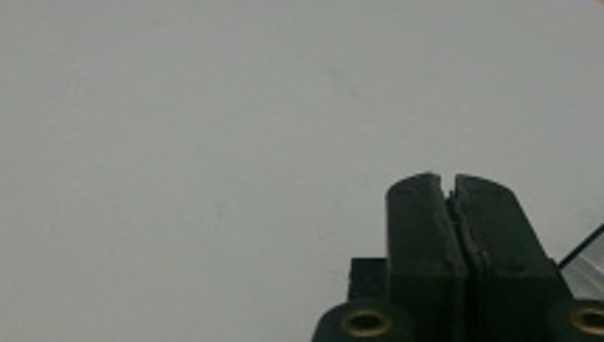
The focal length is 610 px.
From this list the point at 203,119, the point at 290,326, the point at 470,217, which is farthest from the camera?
the point at 203,119

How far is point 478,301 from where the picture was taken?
0.250 feet

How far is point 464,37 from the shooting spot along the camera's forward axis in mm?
355

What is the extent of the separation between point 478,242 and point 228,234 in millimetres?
184

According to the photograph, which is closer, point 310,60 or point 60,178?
point 60,178

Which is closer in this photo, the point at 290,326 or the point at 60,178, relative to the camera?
the point at 290,326

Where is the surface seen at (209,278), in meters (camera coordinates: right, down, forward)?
(-0.035, 0.042, 0.242)

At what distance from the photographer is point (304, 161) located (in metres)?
0.28

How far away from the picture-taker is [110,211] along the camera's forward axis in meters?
0.27

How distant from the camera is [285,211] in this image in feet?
0.87

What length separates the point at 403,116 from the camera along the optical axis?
0.31m

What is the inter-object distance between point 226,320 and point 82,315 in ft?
0.17

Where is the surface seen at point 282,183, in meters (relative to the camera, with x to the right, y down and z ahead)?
(-0.008, 0.006, 0.275)

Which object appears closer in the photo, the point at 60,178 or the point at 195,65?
the point at 60,178

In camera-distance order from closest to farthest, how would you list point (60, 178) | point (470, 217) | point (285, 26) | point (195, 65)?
point (470, 217) → point (60, 178) → point (195, 65) → point (285, 26)

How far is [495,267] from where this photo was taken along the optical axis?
0.246ft

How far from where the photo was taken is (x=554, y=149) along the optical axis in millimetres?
290

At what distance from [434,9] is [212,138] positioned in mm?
170

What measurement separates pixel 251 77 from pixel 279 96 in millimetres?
21

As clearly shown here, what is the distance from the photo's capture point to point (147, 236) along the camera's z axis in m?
0.26

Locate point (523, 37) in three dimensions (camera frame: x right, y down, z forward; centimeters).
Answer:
(13.4, -8.1, 35.6)

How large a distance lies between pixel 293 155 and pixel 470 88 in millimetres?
107

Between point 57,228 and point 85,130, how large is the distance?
2.28 inches
